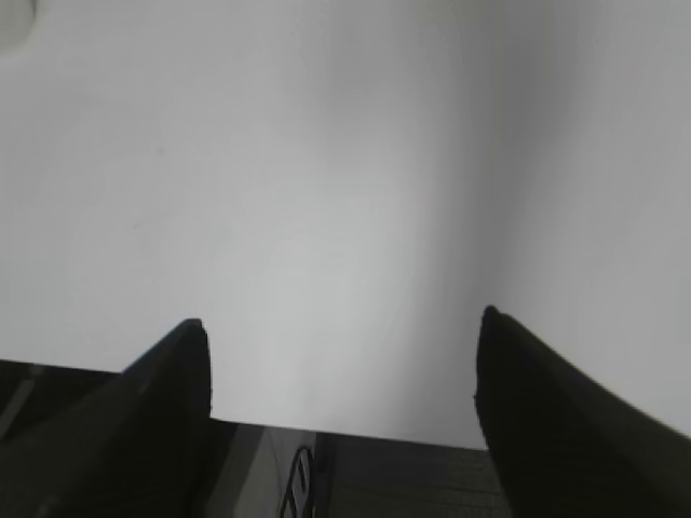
Quick one: depth of the spot at pixel (481, 40)? In inches, please.
10.8
Depth estimate for the spot at pixel (307, 264), please. In inches, please.
12.2
Please report the distance between the lens and the spot at pixel (645, 342). In inches, please.
12.2
Estimate the distance from the camera to the spot at pixel (373, 172). In inches, please.
11.6
Find the real distance, not the image one, between the spot at pixel (307, 264) and the spot at pixel (673, 162). In inches, please.
8.1
I'd like the distance from the camera to the spot at pixel (638, 246). In inches, please.
11.7
Find the real distance, not the image one, between the spot at pixel (279, 72) and the spot at pixel (373, 172). In inches, please.
2.9
Based on this photo, what's the distance between the spot at pixel (638, 246) and the spot at pixel (645, 342)? In inches, please.
2.3
